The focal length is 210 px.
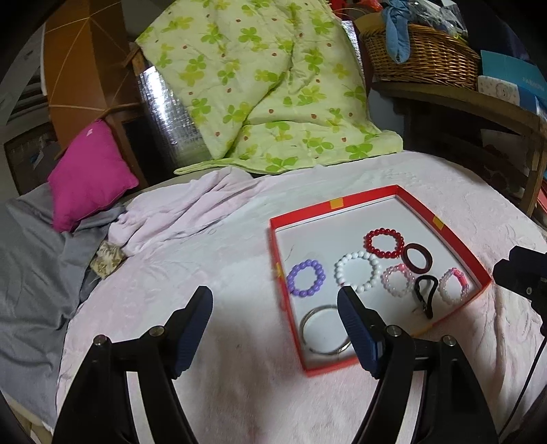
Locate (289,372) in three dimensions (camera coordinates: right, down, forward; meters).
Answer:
(0.017, 0.148, 0.189)

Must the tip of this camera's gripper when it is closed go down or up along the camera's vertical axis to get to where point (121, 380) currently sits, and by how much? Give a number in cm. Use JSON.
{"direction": "down", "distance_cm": 2.8}

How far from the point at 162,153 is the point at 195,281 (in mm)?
819

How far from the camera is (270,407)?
16.0 cm

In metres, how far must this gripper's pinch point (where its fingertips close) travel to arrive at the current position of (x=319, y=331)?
0.12

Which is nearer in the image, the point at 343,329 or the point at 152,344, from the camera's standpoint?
the point at 152,344

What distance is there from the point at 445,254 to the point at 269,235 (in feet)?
1.00

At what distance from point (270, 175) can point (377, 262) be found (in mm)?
448

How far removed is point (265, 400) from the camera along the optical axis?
6.61 inches

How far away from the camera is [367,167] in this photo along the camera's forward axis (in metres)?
0.52

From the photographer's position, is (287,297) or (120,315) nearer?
(287,297)

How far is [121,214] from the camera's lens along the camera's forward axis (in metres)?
0.53

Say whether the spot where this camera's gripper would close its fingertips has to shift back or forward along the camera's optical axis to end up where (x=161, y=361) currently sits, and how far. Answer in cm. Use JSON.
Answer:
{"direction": "back", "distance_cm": 7.3}

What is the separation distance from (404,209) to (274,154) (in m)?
0.48

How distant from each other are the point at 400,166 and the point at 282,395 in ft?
1.93

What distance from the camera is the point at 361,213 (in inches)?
13.88

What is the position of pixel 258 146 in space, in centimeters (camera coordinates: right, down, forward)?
(-5.6, -32.7, 72.6)

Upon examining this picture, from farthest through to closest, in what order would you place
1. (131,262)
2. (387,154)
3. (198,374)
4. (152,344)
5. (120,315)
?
(387,154), (131,262), (120,315), (198,374), (152,344)

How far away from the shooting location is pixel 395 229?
0.990ft

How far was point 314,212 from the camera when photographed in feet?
1.21

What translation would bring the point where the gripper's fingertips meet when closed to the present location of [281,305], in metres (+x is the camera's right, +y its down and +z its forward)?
(0.010, 0.058, 0.132)

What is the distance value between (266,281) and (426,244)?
25.2cm

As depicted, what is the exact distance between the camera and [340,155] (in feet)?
1.97

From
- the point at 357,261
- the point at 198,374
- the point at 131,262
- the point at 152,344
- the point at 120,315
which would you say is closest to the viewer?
the point at 152,344

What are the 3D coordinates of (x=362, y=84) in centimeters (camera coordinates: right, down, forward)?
(37.6, -63.3, 66.0)

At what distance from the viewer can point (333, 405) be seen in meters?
0.15

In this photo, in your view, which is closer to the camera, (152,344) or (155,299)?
(152,344)
